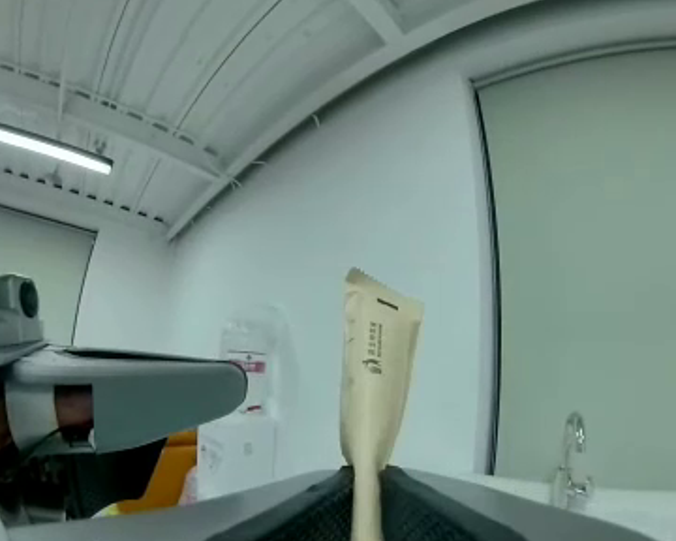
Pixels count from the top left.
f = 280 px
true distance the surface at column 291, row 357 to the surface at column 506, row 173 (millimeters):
1285
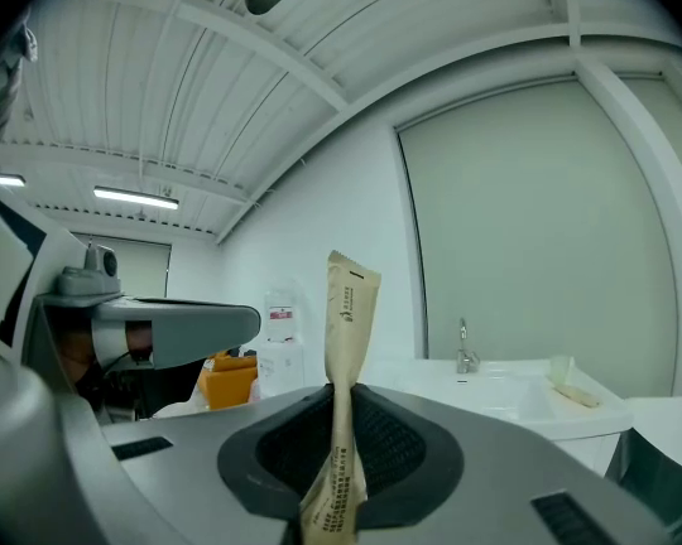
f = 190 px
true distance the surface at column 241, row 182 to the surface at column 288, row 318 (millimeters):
2146
